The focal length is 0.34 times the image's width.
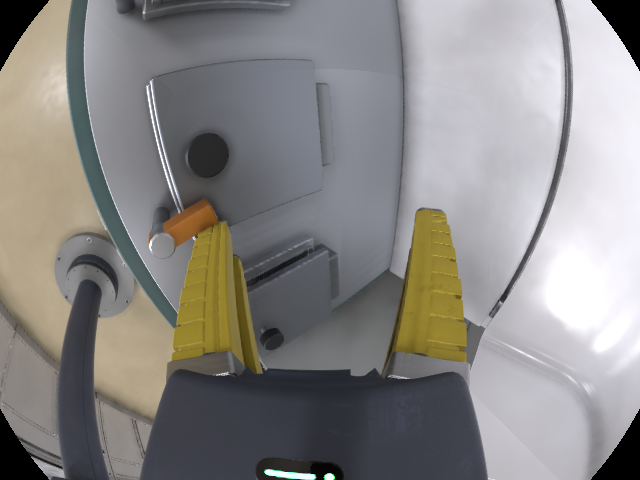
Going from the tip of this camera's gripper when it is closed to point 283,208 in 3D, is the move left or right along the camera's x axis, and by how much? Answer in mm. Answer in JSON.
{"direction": "left", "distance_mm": 40}

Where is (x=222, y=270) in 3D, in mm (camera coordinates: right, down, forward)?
(-45, 14, 94)

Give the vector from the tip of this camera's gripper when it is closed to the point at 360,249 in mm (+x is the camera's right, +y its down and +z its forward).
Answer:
(66, 16, 211)

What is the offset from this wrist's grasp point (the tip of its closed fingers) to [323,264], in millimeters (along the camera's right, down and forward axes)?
(3, 28, 98)

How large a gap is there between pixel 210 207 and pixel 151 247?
0.04 meters

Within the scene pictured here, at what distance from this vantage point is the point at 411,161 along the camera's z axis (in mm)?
320

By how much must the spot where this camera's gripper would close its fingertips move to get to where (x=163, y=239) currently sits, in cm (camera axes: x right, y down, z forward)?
(-9.4, 0.0, -4.0)

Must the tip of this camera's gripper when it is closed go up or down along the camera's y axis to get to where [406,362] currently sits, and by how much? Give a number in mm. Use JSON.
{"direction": "down", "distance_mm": 34}

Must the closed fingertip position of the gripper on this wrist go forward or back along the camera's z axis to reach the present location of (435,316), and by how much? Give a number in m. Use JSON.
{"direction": "back", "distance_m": 0.084}

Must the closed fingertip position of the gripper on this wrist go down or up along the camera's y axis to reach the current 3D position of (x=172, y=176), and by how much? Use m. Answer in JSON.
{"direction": "up", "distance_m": 0.040}

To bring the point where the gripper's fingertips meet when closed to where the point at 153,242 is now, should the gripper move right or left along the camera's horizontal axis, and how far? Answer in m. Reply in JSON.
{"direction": "left", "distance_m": 0.100}

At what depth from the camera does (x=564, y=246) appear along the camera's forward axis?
15.4cm

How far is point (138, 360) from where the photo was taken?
3.457 feet

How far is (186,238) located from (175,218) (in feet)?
0.05

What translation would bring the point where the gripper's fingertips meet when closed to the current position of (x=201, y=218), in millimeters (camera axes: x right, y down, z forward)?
(-74, -13, -26)

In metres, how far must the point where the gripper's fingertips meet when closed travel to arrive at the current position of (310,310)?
0.15

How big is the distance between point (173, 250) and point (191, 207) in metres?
0.03

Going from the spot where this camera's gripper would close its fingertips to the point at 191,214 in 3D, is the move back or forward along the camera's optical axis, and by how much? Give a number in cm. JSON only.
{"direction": "back", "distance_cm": 3.0}

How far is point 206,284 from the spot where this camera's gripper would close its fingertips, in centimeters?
8.2

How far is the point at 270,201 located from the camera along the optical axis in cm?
16.9
